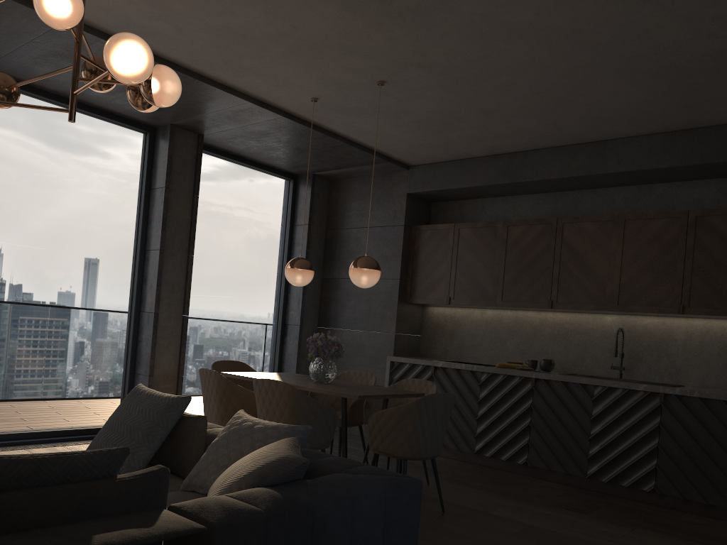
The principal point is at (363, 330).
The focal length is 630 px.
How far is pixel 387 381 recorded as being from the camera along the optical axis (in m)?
6.79

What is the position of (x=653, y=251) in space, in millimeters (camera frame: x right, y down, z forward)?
(2474, -669, 5348)

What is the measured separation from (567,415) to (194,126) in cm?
437

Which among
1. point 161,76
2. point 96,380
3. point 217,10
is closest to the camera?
point 161,76

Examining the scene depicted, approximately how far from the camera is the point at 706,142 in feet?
16.4

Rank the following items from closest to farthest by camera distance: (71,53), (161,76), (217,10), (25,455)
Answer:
(25,455), (161,76), (217,10), (71,53)

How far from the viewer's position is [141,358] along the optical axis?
603 centimetres

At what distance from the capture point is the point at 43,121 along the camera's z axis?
5.36 m

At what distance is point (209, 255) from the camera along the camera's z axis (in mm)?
6727

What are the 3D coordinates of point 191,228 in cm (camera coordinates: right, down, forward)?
(-170, -100, 620)

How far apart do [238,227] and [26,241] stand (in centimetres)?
226

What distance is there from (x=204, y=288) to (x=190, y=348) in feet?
2.17

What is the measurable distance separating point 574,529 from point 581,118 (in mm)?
3186

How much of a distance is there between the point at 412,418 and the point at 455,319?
10.3ft

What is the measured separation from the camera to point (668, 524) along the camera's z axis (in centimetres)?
449

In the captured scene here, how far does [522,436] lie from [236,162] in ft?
13.7

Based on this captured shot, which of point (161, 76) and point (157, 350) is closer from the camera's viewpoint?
point (161, 76)

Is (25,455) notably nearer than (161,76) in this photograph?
Yes

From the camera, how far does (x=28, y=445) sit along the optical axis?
527 cm

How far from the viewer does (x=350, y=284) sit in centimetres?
737

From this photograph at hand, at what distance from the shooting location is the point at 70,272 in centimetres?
561

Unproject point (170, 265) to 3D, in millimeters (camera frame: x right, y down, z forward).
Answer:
(-1867, -622, 6072)

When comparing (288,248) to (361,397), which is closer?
(361,397)
